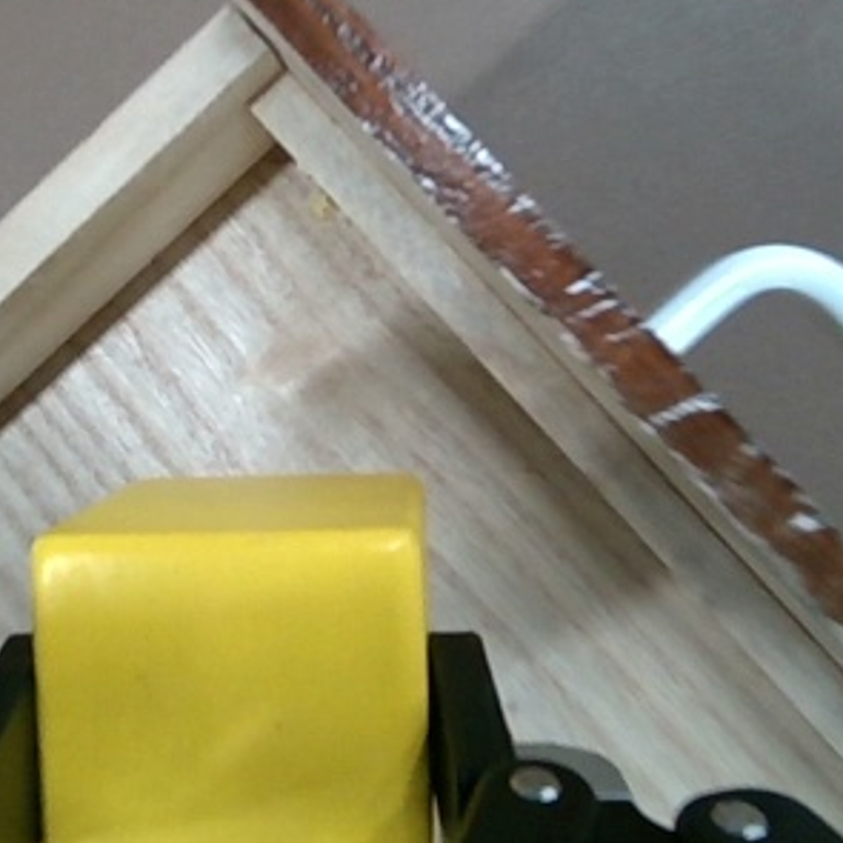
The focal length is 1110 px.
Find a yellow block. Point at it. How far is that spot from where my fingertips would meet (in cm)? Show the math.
Where the fingertips would meet: pixel (242, 684), depth ≈ 16.4 cm
Yellow block: pixel (227, 735), depth ≈ 13.9 cm
Ahead = object depth − fingertip depth = 13.9 − 16.4 = -2.5 cm
Right of the fingertips ≈ 0.0 cm
Down from the fingertips ≈ -0.2 cm
Total distance = √(ahead² + right² + down²) = √((-2.5)² + 0.0² + (-0.2)²) = 2.5 cm
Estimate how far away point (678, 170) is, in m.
0.313
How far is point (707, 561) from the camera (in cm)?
16.4
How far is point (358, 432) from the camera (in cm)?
20.9
